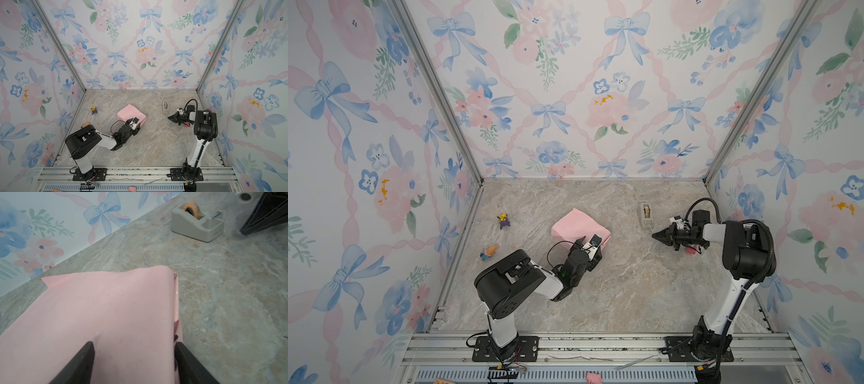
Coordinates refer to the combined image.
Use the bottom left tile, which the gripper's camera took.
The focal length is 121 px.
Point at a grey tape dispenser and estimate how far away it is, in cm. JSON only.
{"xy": [197, 223], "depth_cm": 26.9}
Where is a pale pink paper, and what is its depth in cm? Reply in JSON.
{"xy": [105, 307], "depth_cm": 12.4}
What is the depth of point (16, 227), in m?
0.358
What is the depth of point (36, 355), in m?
0.111
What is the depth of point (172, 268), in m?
0.248
